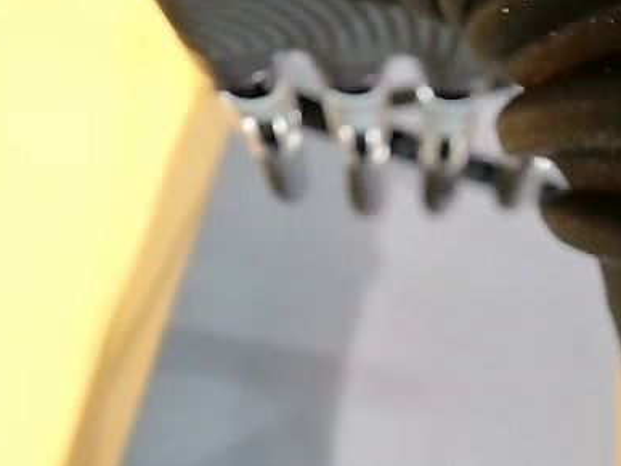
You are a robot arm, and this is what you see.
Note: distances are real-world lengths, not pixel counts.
Between point column 291, row 159 and point column 572, row 134, the distance is 107 millimeters.
Point column 318, row 31 has a depth from the camera of 93 millimeters.
Between point column 291, row 159 and point column 543, row 98, the more distant from the lens is point column 291, row 159.
The camera's distance to point column 377, row 12 comes out to 86 millimeters.
The straight-line distance between point column 297, row 158 and point column 217, row 73 is 48 millimeters.
Along the camera's viewing axis, point column 572, row 134 is 56 millimeters out.
The distance of point column 318, row 31 from point column 377, row 12 is about 12 millimeters.
